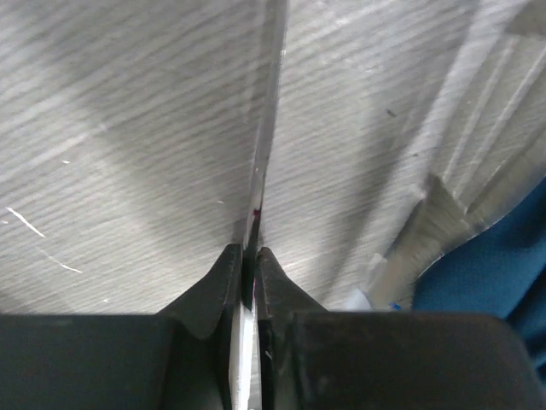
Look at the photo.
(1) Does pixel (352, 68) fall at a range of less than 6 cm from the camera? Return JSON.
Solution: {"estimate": false}
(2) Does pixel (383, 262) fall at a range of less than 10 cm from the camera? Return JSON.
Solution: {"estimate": false}
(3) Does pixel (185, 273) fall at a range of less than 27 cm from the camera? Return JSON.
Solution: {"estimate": true}
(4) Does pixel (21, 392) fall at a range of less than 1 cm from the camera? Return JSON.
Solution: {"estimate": false}
